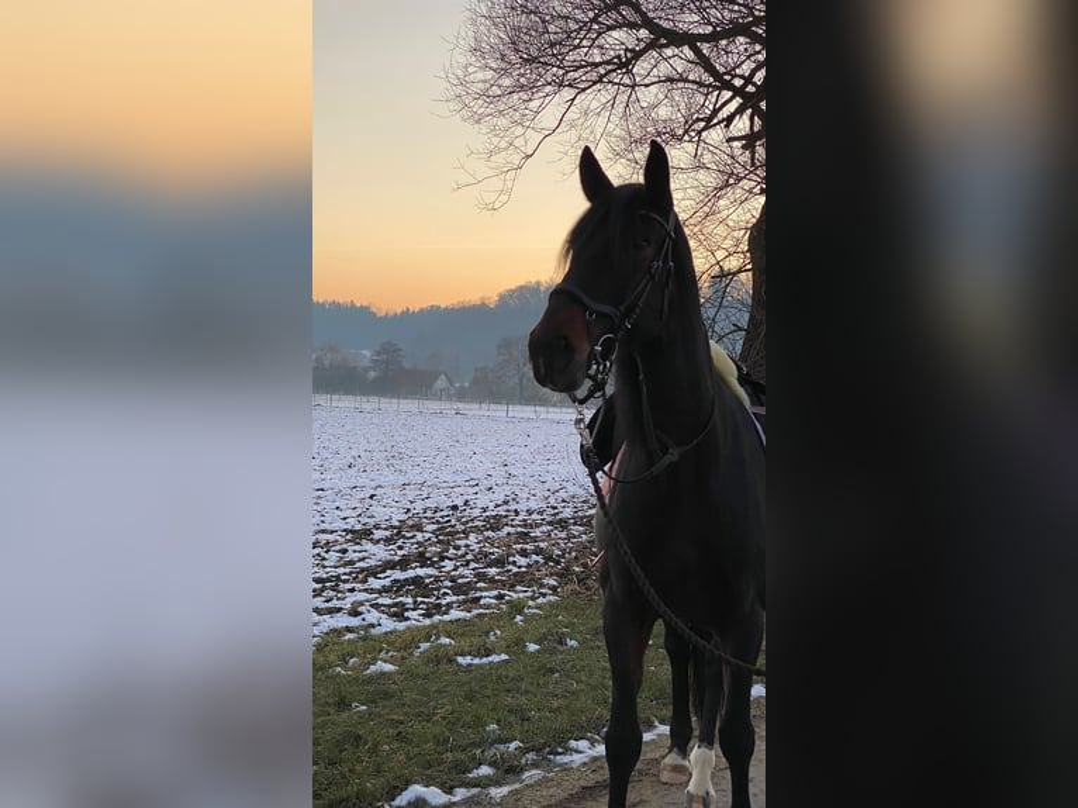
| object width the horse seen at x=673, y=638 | 2.3 feet |
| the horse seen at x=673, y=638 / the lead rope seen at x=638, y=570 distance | 3.0 feet |
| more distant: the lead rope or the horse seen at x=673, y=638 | the horse |
